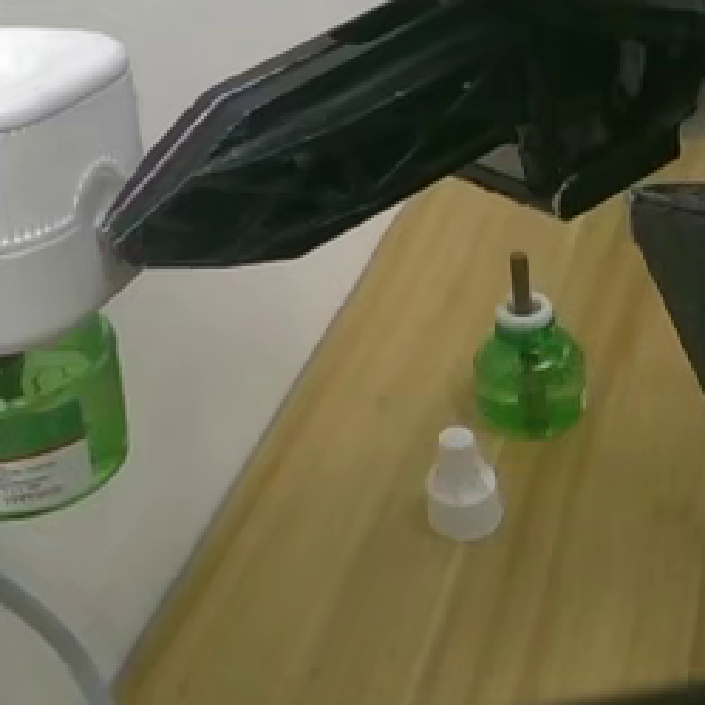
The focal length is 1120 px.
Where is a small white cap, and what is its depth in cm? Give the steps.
Location: (462, 485)
Endpoints: (465, 428), (465, 539)
Size in pixels = 539 − 428 = 111 px
Physical size ≈ 4.4 cm
Distance = focal length × physical size / size in pixels = 1120 × 4.4 / 111 = 44.4 cm
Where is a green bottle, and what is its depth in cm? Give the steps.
Location: (533, 366)
Endpoints: (482, 346), (579, 346)
Size in pixels = 579 − 482 = 97 px
Physical size ≈ 4.2 cm
Distance = focal length × physical size / size in pixels = 1120 × 4.2 / 97 = 48.5 cm
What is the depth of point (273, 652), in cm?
40.2
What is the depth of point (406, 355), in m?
0.545
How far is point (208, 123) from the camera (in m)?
0.187
